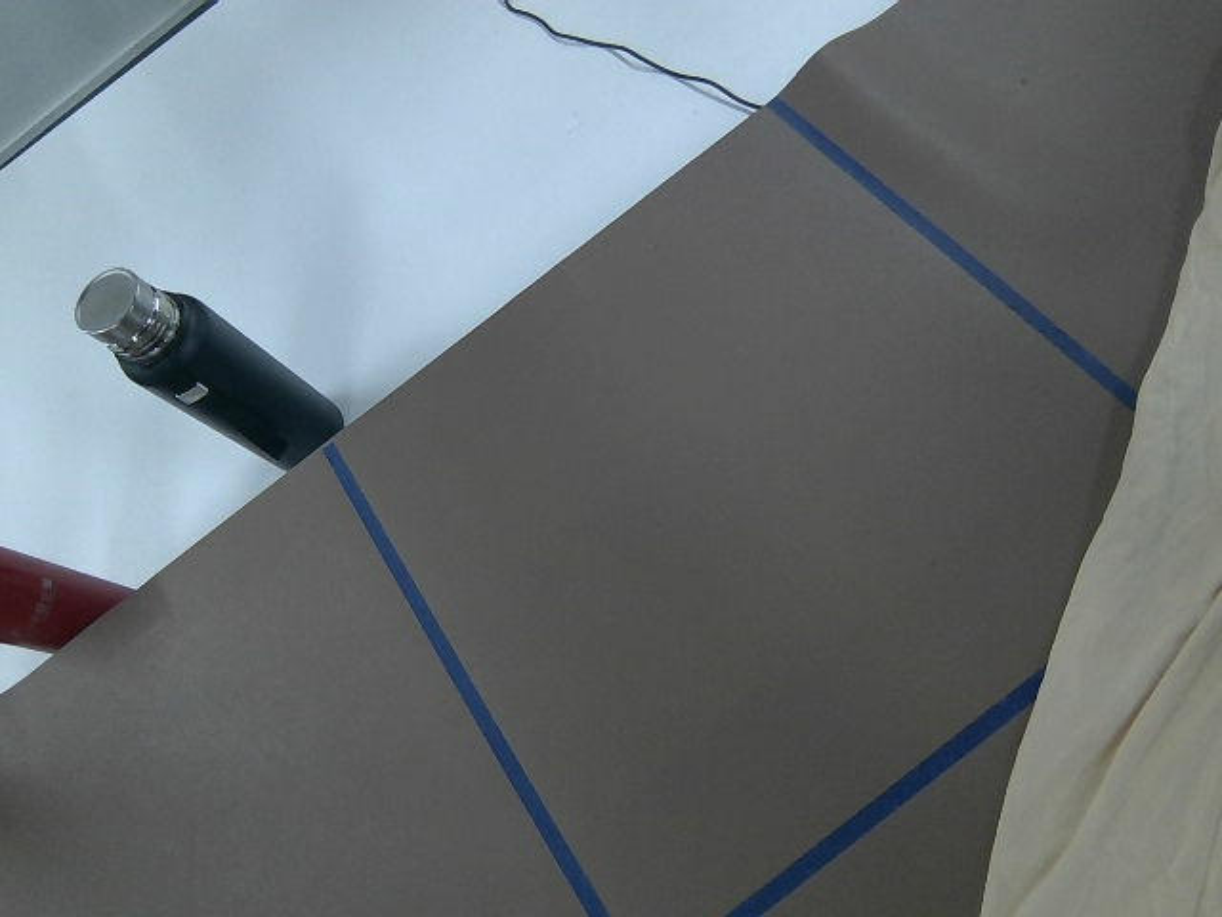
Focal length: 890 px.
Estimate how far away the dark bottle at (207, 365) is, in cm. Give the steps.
Real size ≈ 6.6 cm
Endpoints: (179, 408), (232, 329)
Size in the image = √((232 - 179)² + (408 - 329)²) = 95 px
Distance = focal length × real size / size in the image = 890 × 6.6 / 95 = 61.8 cm
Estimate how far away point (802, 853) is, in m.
0.457
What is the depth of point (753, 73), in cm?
78.2
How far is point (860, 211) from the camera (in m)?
0.584
